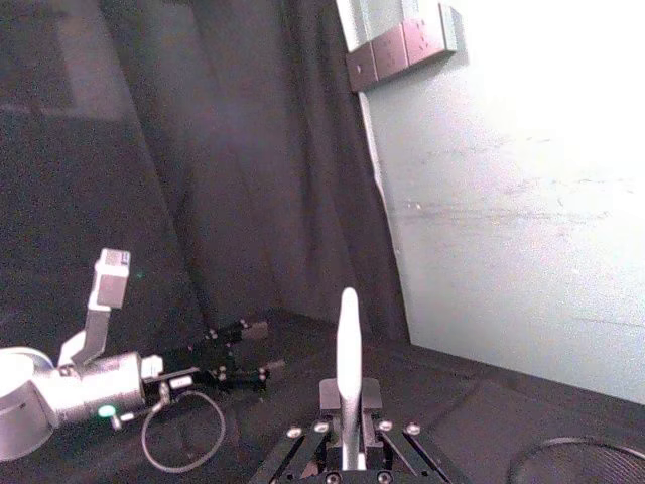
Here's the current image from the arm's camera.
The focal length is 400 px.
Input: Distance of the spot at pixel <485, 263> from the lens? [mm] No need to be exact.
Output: That's 840mm.
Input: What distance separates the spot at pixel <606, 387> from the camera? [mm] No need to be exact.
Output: Maybe 716mm.
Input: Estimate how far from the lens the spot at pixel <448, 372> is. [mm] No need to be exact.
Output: About 535mm from the camera.
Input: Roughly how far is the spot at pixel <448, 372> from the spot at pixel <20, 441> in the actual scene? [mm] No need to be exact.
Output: Somewhere around 487mm.
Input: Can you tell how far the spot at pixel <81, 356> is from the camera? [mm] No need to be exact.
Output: Maybe 384mm.
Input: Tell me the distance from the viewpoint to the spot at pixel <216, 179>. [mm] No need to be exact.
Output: It's about 895mm away.
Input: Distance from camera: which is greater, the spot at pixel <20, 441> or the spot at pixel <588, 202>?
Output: the spot at pixel <588, 202>
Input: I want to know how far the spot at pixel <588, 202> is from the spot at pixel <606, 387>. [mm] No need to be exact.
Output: My estimate is 343mm.
